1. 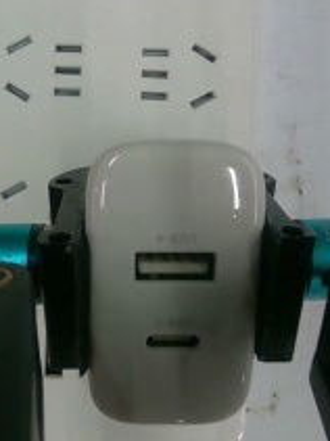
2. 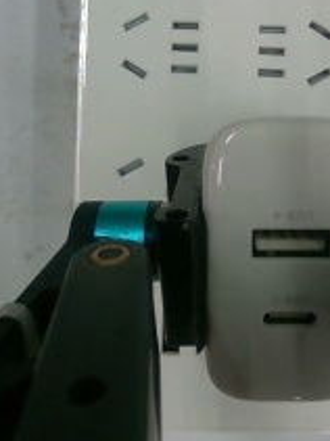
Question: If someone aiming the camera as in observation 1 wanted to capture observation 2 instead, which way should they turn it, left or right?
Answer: left

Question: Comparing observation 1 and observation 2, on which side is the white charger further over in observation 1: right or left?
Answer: left

